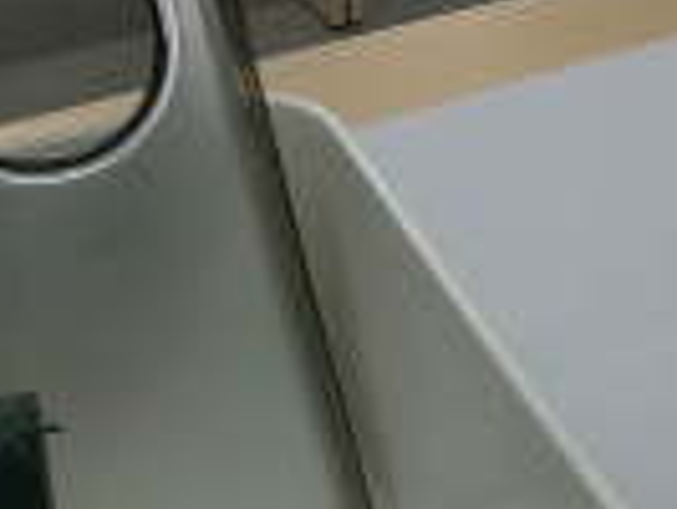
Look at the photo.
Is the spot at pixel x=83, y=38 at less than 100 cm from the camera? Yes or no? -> no
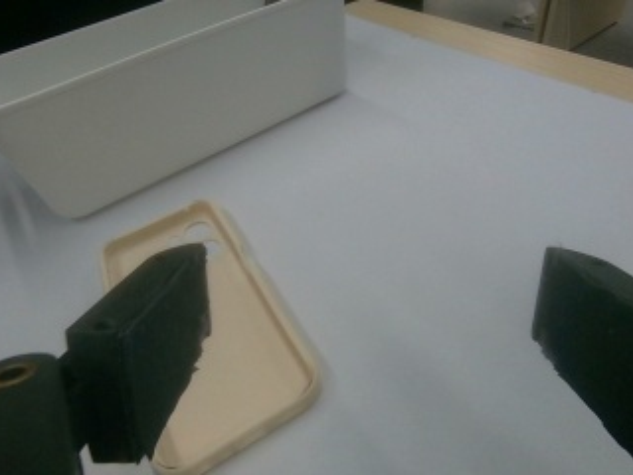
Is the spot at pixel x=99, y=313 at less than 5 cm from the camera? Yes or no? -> no
